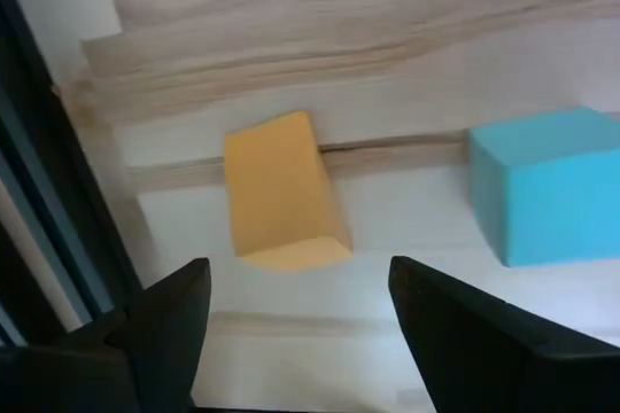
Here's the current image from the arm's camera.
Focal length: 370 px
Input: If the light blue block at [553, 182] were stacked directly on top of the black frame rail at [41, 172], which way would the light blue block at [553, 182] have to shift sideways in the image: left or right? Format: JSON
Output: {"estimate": "left"}
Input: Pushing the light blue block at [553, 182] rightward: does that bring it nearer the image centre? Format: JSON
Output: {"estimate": "no"}
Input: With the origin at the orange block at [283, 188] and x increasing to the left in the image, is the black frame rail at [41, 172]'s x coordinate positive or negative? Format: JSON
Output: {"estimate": "positive"}
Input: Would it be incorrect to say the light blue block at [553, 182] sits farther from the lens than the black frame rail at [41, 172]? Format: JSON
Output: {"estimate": "yes"}
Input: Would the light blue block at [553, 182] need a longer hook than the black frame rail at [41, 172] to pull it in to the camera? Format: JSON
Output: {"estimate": "no"}
